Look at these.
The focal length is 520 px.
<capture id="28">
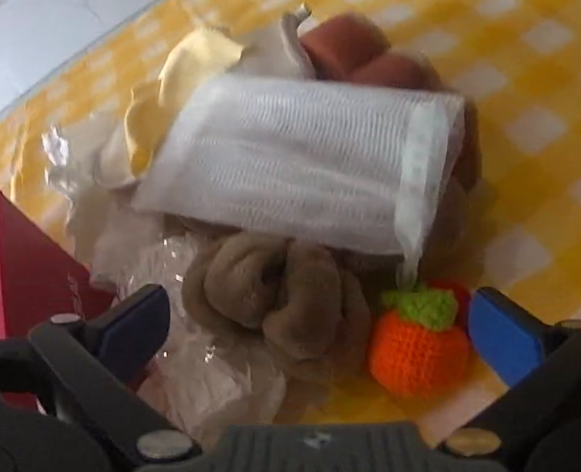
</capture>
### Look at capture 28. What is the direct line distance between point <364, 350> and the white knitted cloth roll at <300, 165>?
approximately 82 mm

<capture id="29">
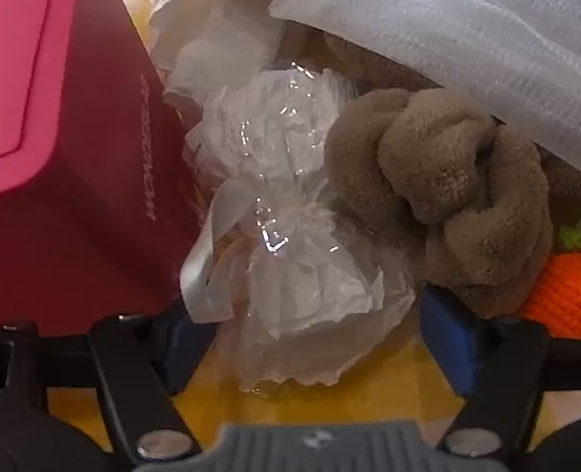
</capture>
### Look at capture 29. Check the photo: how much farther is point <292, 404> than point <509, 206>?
approximately 54 mm

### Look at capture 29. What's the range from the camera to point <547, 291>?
approximately 151 mm

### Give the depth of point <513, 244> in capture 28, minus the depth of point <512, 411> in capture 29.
178 mm

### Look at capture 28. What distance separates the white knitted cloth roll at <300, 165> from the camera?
approximately 220 mm

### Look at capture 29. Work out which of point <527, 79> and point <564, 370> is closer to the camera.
point <564, 370>

